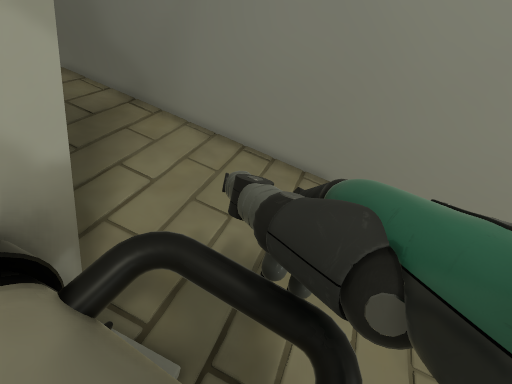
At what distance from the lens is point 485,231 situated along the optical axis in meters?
0.08

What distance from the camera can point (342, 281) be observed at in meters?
0.10

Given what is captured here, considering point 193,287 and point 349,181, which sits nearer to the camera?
point 349,181

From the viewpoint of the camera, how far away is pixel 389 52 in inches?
19.79

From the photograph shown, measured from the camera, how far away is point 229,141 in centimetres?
67.4

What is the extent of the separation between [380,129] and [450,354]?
0.55 m

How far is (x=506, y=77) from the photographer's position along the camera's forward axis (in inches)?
18.38

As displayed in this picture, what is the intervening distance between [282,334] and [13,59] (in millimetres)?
182

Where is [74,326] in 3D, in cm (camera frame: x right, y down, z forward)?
(-8.2, 6.1, 14.0)

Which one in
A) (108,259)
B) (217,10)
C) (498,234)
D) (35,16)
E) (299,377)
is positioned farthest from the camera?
(217,10)

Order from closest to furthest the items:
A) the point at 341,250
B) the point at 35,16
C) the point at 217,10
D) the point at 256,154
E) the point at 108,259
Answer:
the point at 341,250 < the point at 35,16 < the point at 108,259 < the point at 217,10 < the point at 256,154

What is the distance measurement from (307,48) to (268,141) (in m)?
0.20

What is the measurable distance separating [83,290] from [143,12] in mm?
622

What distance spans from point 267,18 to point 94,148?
1.228 feet

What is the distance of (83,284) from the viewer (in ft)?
0.53

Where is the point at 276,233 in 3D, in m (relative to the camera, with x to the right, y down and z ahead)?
(0.008, 0.017, 0.124)

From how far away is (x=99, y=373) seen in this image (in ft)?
0.40

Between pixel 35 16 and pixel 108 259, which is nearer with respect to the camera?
pixel 35 16

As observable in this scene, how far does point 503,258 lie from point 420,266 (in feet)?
0.06

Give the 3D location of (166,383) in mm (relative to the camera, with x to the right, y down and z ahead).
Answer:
(-41, 87, 141)

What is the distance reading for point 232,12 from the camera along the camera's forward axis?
0.56 metres

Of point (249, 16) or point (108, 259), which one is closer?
point (108, 259)

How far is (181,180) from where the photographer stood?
52.2 cm
